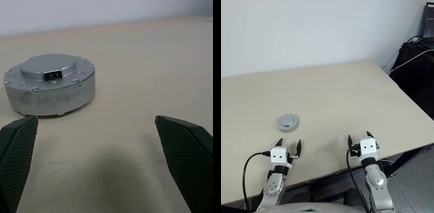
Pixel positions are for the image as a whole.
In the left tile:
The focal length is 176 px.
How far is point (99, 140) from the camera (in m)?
0.130
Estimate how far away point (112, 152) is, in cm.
11.9
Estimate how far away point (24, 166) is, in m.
0.079
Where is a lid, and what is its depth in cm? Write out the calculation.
Location: (49, 70)
Edge pixels: (3, 84), (95, 84)
Apparent size = 95 − 3 = 92 px
Actual size ≈ 8.1 cm
Distance from the camera = focal length × actual size / apparent size = 176 × 8.1 / 92 = 15.5 cm
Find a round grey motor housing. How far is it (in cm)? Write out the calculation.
Location: (49, 99)
Edge pixels: (3, 84), (95, 84)
Apparent size = 95 − 3 = 92 px
Actual size ≈ 8.1 cm
Distance from the camera = focal length × actual size / apparent size = 176 × 8.1 / 92 = 15.5 cm
